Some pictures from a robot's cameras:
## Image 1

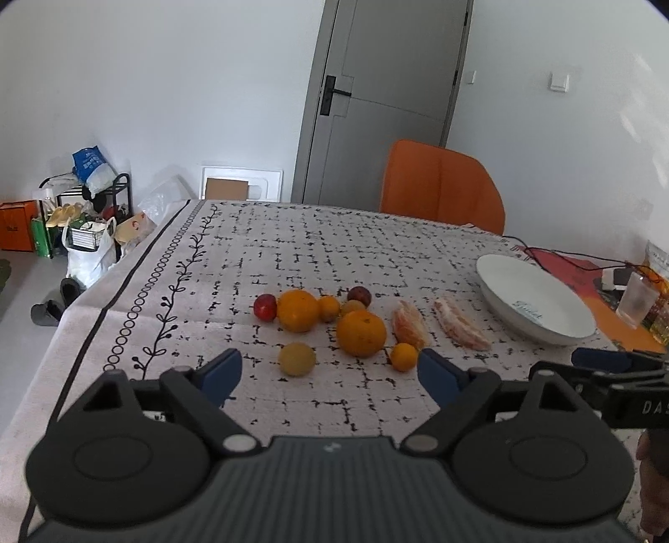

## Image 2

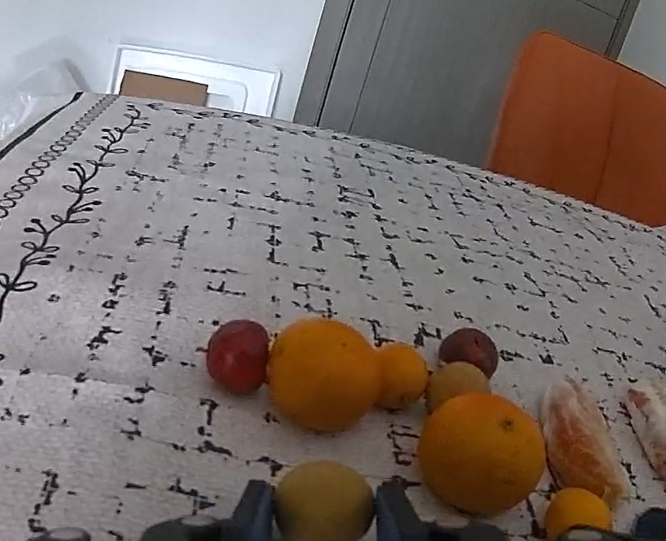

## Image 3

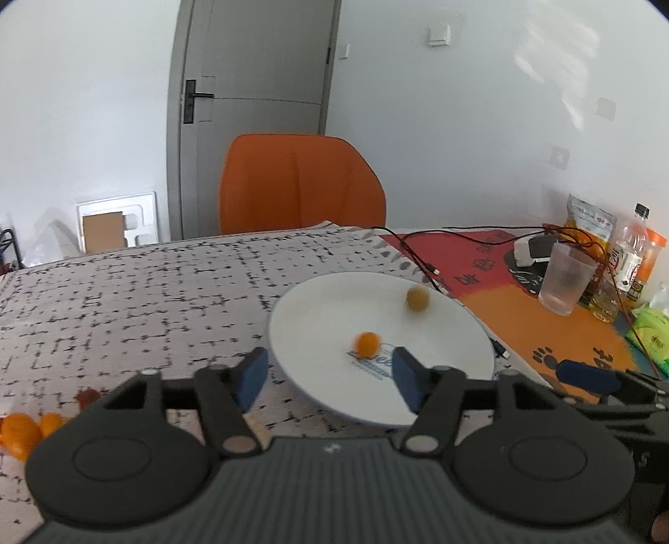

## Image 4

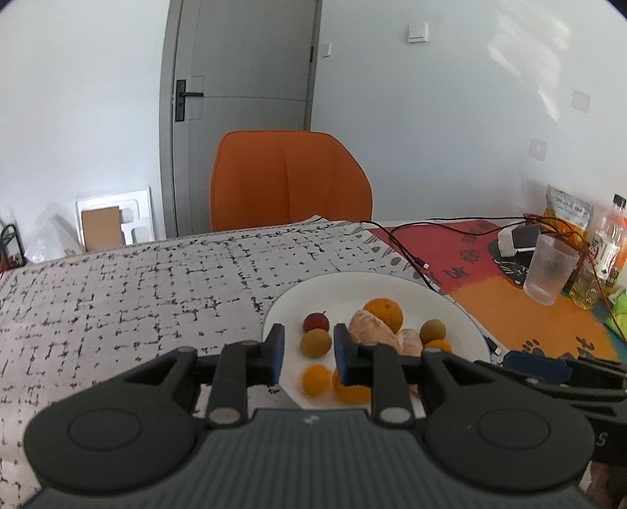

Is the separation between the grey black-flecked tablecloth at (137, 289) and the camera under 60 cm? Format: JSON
{"result": true}
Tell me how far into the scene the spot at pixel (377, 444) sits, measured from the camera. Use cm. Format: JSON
{"result_cm": 4.9}
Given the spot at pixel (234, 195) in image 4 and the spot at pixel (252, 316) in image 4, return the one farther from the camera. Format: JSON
{"result": "spot at pixel (234, 195) in image 4"}
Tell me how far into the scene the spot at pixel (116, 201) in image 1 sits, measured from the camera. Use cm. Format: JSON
{"result_cm": 152.6}
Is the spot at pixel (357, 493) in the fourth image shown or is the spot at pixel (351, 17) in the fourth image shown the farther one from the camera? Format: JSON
{"result": "spot at pixel (351, 17) in the fourth image shown"}
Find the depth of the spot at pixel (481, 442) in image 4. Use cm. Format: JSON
{"result_cm": 4.4}
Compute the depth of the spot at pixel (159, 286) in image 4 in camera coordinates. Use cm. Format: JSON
{"result_cm": 32.6}
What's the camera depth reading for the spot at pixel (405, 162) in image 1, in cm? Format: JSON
{"result_cm": 81.8}
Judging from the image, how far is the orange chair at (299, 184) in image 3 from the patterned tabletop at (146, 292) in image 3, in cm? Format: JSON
{"result_cm": 57.2}
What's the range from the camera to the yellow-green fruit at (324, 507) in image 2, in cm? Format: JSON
{"result_cm": 14.2}
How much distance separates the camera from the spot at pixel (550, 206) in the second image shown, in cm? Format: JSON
{"result_cm": 52.3}
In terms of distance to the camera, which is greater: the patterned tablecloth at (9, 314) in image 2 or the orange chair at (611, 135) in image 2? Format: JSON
{"result": "orange chair"}
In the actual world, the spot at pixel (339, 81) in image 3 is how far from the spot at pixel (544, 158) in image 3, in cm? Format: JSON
{"result_cm": 123.5}
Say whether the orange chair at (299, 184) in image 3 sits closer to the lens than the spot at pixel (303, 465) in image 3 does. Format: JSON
{"result": false}
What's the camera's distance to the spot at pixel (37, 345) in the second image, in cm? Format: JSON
{"result_cm": 19.9}
